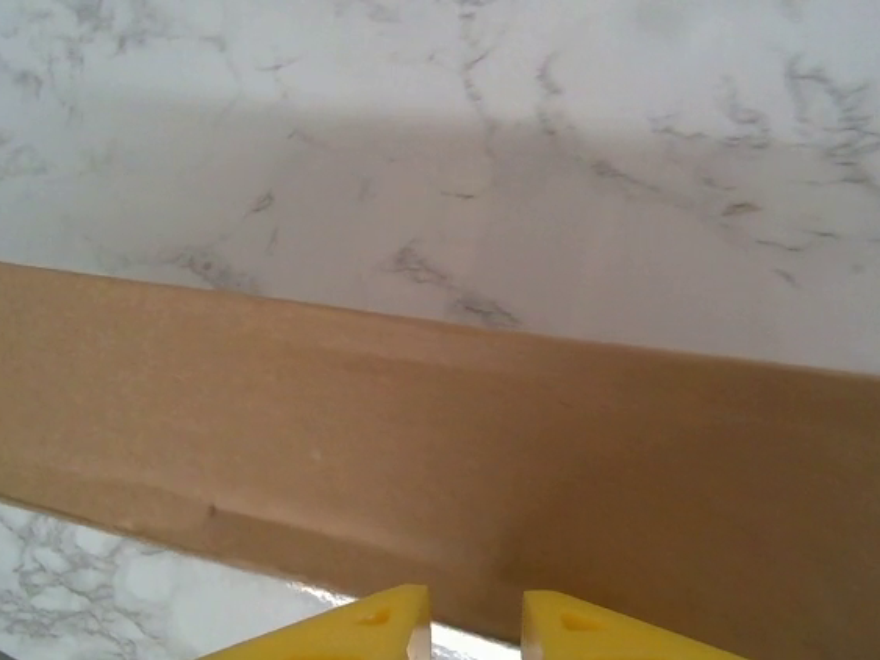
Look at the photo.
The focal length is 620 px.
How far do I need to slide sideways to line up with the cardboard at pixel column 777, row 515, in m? right by 0.048 m
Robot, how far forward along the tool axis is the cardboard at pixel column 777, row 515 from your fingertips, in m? 0.011 m
